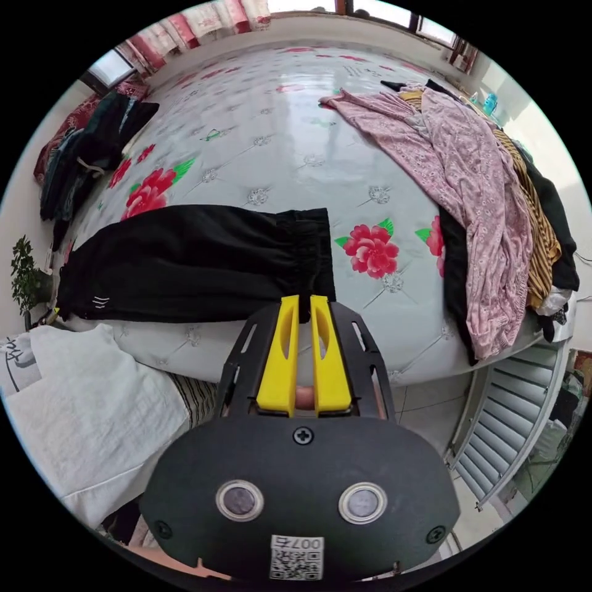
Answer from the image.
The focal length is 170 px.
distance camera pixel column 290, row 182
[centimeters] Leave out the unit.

22.1

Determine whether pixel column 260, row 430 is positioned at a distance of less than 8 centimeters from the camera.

Yep.

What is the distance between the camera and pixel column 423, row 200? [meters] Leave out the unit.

0.206

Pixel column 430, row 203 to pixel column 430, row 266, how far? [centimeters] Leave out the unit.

11.3

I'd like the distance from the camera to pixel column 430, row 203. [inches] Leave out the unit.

8.1

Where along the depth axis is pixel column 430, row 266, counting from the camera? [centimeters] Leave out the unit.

20.2

